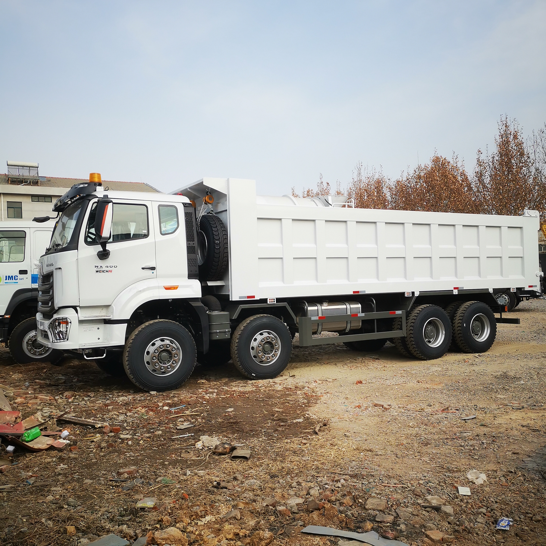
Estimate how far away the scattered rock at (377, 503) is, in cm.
349.4
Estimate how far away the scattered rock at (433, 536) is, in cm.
311.3
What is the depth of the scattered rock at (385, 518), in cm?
331.6
